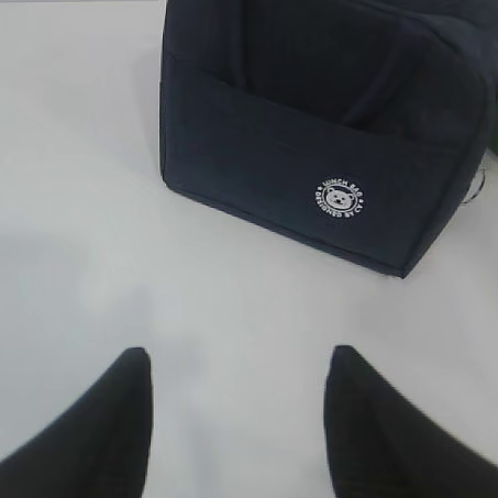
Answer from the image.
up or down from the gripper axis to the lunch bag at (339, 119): Up.
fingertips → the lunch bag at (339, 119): 10.1 in.
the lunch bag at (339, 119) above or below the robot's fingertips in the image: Above.
